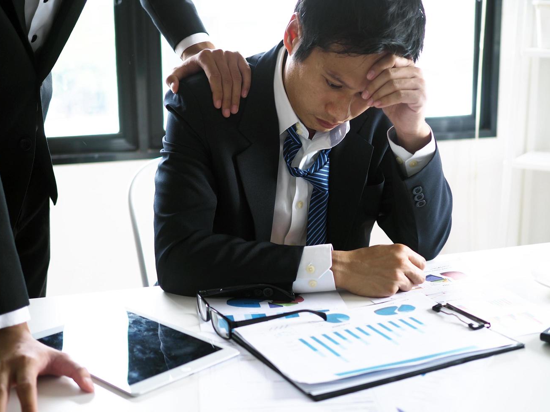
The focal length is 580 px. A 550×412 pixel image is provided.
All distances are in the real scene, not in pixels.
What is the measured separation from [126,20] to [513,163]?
1812mm

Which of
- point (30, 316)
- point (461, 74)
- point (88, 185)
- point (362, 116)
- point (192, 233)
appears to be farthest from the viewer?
point (461, 74)

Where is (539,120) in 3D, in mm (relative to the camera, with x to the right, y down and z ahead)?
(1294, -417, 2813)

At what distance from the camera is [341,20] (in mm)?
1213

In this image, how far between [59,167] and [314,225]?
141 centimetres

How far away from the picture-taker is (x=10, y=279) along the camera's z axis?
86 centimetres

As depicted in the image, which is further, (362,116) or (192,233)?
(362,116)

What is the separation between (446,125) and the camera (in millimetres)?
2921

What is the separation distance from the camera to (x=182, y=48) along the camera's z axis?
1.64 m

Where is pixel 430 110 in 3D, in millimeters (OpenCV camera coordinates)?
(800, -490, 2959)

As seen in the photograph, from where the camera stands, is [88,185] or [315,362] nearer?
[315,362]

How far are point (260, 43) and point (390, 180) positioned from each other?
1.40 m

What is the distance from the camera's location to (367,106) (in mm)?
1323

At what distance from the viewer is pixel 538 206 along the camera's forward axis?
9.66 feet

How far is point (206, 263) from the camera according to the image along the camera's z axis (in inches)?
45.9

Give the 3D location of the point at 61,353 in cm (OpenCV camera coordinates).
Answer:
(-31, 22, 85)

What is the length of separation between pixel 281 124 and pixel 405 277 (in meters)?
0.49

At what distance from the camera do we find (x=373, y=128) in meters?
1.50

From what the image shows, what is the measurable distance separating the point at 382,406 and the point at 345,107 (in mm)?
726

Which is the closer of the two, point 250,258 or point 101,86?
point 250,258

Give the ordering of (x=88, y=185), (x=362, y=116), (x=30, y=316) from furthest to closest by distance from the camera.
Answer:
(x=88, y=185), (x=362, y=116), (x=30, y=316)

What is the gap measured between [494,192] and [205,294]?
2.31m

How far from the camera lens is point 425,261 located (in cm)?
131
